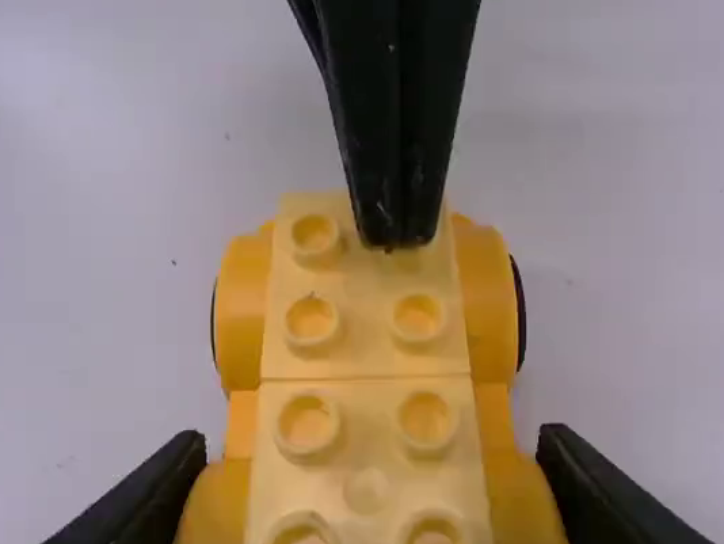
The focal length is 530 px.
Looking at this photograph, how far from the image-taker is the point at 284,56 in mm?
192

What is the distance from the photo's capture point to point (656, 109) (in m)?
0.168

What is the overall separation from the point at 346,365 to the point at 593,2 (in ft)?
0.644

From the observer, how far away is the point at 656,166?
15.5 centimetres

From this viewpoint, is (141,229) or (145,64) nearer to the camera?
(141,229)

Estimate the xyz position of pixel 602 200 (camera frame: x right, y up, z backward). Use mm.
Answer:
(68, 20, -148)

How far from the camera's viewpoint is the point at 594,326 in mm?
127

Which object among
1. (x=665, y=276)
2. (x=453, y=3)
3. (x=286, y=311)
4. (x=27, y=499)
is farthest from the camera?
(x=665, y=276)

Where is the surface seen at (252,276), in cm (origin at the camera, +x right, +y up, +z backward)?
(-2.0, -0.1, -9.9)

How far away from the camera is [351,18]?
0.199 feet

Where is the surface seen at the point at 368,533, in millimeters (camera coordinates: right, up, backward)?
(1, -34, -69)

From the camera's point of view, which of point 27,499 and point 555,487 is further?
point 27,499

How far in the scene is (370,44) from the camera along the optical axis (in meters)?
0.063

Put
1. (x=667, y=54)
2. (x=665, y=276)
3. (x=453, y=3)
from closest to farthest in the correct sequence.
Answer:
1. (x=453, y=3)
2. (x=665, y=276)
3. (x=667, y=54)

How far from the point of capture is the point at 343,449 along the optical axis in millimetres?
74

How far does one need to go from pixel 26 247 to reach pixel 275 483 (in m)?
0.117

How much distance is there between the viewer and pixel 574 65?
0.598 feet

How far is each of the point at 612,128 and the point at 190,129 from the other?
0.442 feet

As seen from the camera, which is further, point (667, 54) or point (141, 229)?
point (667, 54)

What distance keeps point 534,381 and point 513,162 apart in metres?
0.069

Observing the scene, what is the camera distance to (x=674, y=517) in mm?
62

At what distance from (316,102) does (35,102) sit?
98mm

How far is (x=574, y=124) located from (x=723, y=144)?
1.76 inches
